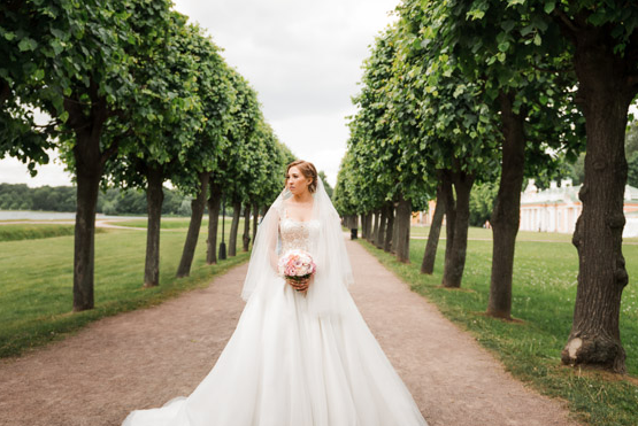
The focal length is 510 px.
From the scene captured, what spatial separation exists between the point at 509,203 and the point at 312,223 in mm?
7553

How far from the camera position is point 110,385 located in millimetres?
6917

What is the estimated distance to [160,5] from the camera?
11995 millimetres

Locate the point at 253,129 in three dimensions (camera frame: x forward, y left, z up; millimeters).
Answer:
(26576, 3501, 4498)

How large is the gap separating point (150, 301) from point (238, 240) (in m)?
39.2

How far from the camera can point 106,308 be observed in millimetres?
12469

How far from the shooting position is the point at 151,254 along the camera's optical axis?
17.4 m

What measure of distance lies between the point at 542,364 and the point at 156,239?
42.7ft

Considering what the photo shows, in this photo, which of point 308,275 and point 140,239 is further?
point 140,239

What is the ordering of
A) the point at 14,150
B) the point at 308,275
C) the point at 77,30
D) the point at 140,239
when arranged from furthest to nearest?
the point at 140,239, the point at 14,150, the point at 77,30, the point at 308,275

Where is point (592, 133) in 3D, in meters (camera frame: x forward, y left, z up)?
(7.78, -4.16, 1.22)

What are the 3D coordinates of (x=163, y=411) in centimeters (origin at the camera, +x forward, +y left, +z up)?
(555, 168, -213)

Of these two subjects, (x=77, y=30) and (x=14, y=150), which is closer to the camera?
(x=77, y=30)

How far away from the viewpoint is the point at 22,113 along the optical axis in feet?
29.4

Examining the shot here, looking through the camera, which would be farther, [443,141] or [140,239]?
[140,239]

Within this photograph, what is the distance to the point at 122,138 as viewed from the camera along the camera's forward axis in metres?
12.8

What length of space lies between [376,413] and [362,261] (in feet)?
74.8

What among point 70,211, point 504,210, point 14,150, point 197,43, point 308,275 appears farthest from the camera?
point 70,211

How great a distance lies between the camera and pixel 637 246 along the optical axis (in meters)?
45.8

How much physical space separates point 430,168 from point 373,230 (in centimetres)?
3059

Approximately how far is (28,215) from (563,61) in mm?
72779

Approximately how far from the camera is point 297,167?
5614 millimetres

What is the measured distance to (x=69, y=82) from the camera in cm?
756
